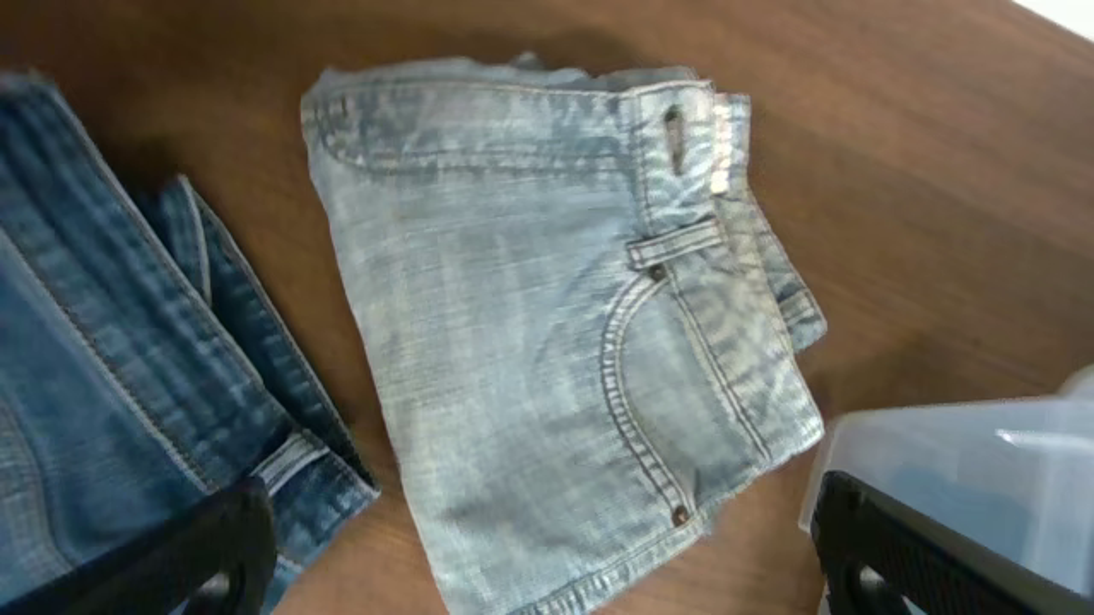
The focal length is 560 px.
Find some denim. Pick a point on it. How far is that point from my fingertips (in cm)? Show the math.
Where the fingertips would meet: pixel (544, 505), depth ≈ 9.5 cm
Denim: pixel (587, 313), depth ≈ 24.7 cm
Ahead = object depth - fingertip depth = 24.7 - 9.5 = 15.2 cm
Right of the fingertips ≈ 1.8 cm
Down from the fingertips ≈ -3.2 cm
Total distance = √(ahead² + right² + down²) = √(15.2² + 1.8² + (-3.2)²) = 15.6 cm
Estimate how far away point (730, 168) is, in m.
0.278
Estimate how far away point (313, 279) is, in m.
0.260
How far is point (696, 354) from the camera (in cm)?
26.1
